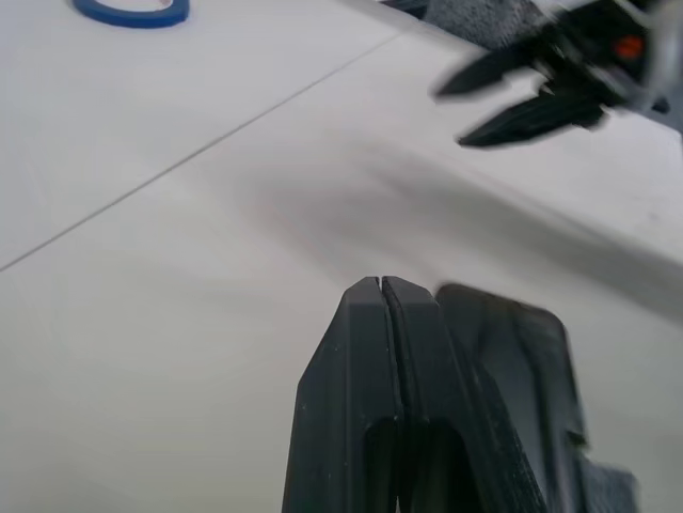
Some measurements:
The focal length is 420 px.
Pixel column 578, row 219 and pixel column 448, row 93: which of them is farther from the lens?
pixel column 578, row 219
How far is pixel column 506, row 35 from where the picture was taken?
0.655 m
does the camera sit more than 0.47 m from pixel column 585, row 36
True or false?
false
